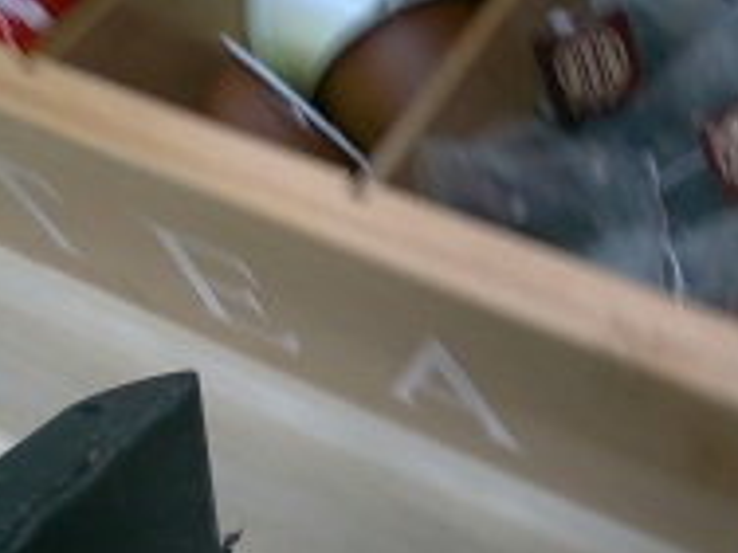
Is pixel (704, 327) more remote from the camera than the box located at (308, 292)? No
